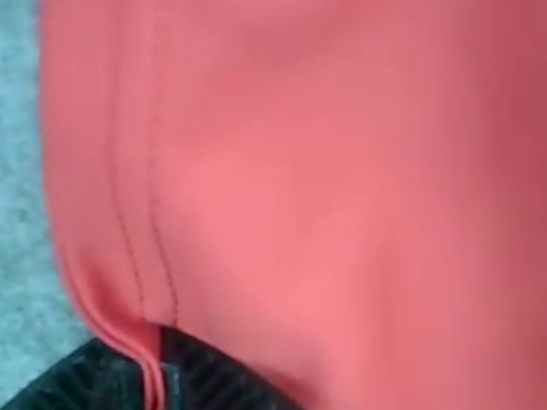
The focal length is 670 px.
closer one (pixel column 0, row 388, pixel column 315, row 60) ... pixel column 315, row 60
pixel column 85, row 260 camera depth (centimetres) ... 10
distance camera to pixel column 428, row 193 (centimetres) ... 10
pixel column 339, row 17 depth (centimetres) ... 9
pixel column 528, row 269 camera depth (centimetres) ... 11
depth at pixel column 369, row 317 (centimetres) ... 11
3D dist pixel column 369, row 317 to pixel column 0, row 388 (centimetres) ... 7
